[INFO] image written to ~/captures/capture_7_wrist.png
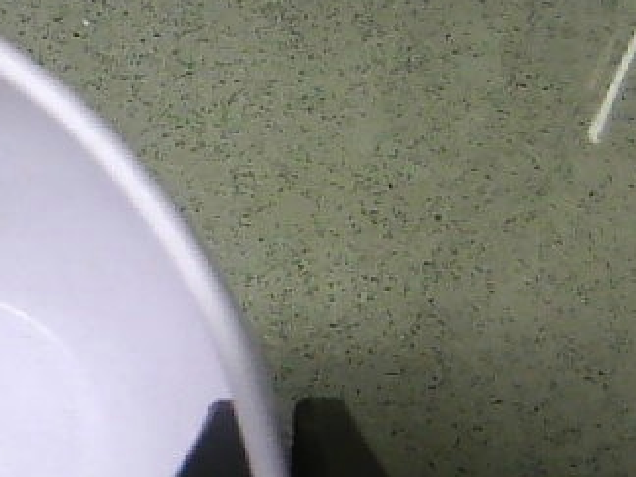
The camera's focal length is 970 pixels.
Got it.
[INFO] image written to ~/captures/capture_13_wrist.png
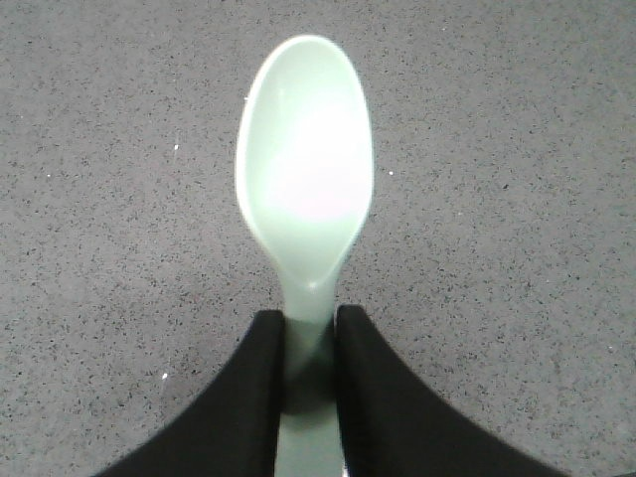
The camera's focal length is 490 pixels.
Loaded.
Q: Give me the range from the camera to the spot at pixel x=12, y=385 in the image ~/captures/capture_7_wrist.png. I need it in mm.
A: 159 mm
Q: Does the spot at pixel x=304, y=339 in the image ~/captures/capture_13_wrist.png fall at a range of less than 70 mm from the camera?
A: no
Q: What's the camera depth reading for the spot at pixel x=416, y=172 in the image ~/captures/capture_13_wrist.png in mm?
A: 460 mm
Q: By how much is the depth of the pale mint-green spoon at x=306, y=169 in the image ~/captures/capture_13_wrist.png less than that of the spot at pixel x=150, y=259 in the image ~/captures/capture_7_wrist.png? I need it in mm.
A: 28 mm
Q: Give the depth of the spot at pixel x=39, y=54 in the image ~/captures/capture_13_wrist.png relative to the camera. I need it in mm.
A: 495 mm
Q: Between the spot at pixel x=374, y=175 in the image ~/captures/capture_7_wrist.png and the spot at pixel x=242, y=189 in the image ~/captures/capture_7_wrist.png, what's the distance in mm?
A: 62 mm
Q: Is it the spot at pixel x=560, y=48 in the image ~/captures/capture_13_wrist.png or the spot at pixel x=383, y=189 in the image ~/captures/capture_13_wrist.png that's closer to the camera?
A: the spot at pixel x=383, y=189 in the image ~/captures/capture_13_wrist.png
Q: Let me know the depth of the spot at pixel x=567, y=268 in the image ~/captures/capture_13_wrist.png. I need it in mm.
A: 426 mm
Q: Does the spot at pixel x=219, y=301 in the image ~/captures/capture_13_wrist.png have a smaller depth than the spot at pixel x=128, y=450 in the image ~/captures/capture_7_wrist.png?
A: no
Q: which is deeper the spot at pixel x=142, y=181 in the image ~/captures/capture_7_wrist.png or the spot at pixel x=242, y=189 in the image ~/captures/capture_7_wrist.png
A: the spot at pixel x=242, y=189 in the image ~/captures/capture_7_wrist.png
